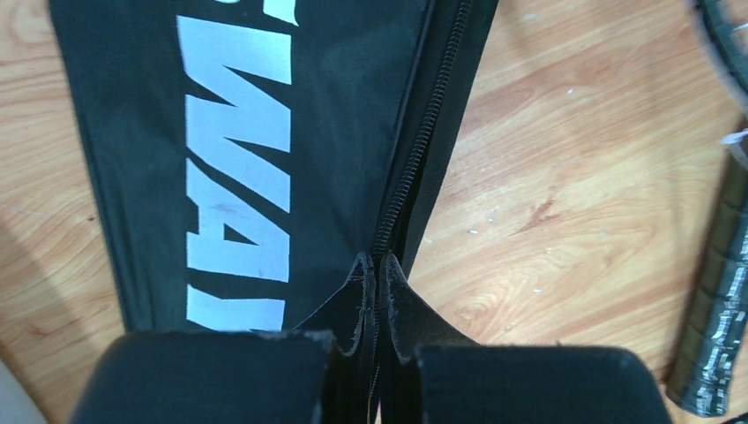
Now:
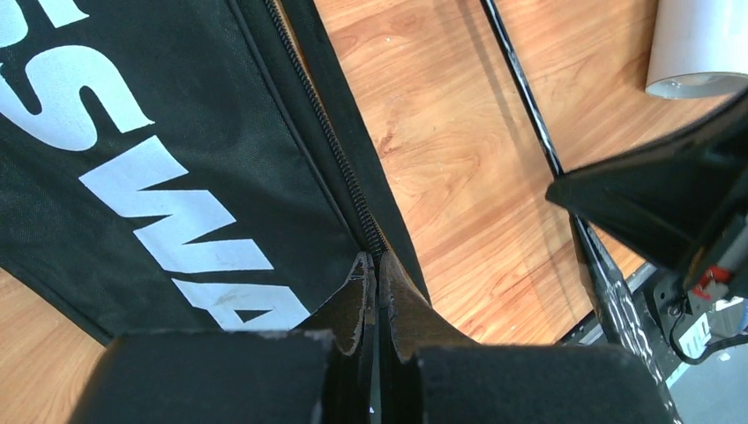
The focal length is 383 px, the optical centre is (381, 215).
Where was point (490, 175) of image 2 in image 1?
[664, 249]
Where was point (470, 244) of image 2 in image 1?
[619, 321]
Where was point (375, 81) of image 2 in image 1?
[544, 141]
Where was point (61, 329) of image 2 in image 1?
hidden
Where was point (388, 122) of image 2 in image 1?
[551, 187]
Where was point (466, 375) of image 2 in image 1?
on the gripper
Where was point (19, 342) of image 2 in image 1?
hidden
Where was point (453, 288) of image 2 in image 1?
hidden
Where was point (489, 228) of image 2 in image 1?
[646, 306]
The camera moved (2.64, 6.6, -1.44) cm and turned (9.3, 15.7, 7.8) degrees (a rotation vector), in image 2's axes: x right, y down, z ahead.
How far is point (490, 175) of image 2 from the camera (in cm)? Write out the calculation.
Same point in image 1: (664, 249)
Lens distortion: small
With the camera's turn undone = (664, 249) rotated by (-9.3, -15.7, -7.8) degrees = (535, 276)
Parallax in y = 276 - 175 = 101 px
Pixels from centre = 276 - 215 = 61 px
Depth = (focal length * move down - pixels from centre * move ahead) / parallax = (383 * 6.6 - 61 * (-1.44)) / 101 = (2527.8 - (-87.84)) / 101 = 2615.64 / 101 = 25.9 cm
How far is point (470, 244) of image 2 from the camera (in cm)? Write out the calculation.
Same point in image 1: (619, 321)
Lens distortion: small
With the camera's turn undone = (619, 321) rotated by (-9.3, -15.7, -7.8) degrees = (514, 349)
Parallax in y = 349 - 244 = 105 px
Pixels from centre = 349 - 215 = 134 px
Depth = (focal length * move down - pixels from centre * move ahead) / parallax = (383 * 6.6 - 134 * (-1.44)) / 105 = (2527.8 - (-192.96)) / 105 = 2720.76 / 105 = 25.9 cm
